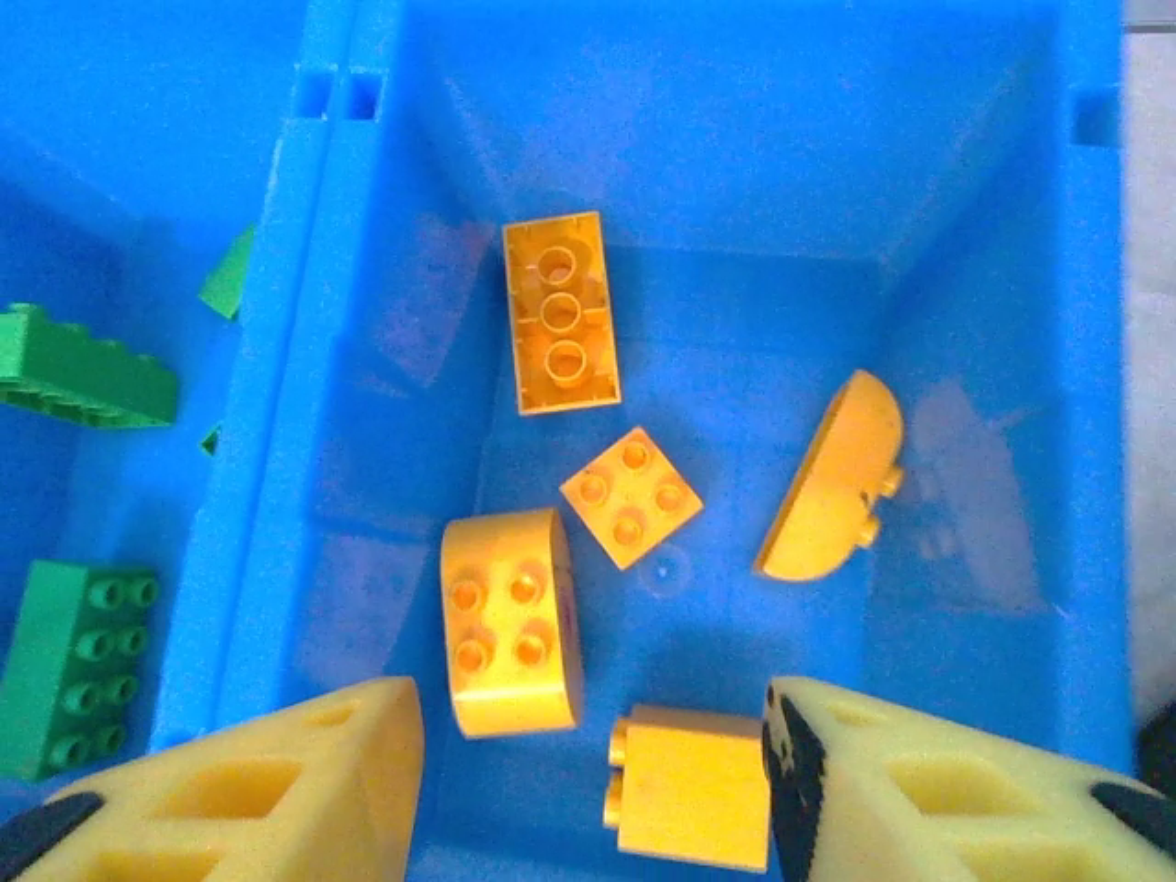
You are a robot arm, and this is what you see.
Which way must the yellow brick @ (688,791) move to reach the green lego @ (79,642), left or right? left
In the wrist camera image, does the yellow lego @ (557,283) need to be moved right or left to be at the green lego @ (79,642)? left
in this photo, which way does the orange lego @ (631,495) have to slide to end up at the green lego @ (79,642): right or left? left
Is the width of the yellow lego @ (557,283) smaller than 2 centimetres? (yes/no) No
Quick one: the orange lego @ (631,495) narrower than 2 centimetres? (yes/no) No
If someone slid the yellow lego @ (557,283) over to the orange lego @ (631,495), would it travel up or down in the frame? down
